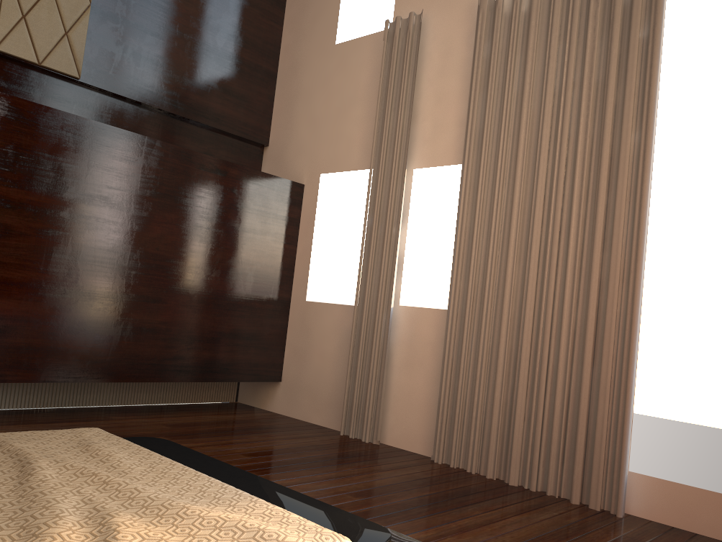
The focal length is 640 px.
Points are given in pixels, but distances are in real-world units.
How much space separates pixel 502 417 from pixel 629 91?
84.5 inches

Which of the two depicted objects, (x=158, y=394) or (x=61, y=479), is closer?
(x=61, y=479)

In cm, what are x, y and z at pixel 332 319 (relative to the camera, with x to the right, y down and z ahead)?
(-24, 41, 534)

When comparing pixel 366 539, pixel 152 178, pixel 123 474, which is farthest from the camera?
pixel 152 178

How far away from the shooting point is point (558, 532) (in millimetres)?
3103

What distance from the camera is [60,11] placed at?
472 cm

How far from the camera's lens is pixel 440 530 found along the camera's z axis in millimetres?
2942

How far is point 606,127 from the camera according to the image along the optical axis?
3825 millimetres

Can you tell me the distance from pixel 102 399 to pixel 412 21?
3.86 metres

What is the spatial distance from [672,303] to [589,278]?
770 mm

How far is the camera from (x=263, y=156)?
246 inches

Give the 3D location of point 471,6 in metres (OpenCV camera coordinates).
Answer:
(0.82, -1.98, 4.77)

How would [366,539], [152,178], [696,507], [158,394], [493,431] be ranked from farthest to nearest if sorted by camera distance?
[158,394] → [152,178] → [493,431] → [696,507] → [366,539]

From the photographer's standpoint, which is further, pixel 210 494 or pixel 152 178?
pixel 152 178

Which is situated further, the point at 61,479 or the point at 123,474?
the point at 123,474

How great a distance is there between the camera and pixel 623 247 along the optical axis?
373cm

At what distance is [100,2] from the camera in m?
4.97

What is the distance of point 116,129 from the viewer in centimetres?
448

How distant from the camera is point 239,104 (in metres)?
5.95

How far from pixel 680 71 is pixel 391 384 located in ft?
9.75

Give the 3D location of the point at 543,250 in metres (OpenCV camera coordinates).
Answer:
(1.17, -0.13, 4.07)

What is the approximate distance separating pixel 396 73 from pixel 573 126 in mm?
1656

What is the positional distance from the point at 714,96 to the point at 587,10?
3.30ft
